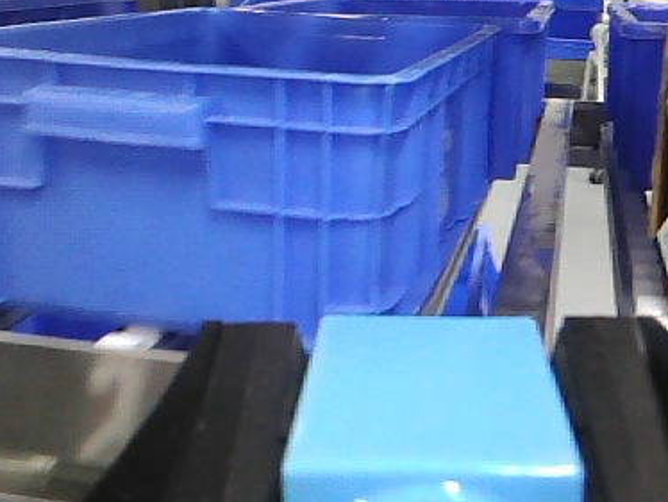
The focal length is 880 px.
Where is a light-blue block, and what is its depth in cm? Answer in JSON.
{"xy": [434, 468], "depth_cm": 8.9}
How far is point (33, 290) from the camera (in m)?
0.532
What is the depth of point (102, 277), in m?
0.520
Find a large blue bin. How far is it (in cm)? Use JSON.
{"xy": [518, 65], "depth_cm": 86.2}
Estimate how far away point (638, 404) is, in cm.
9.9
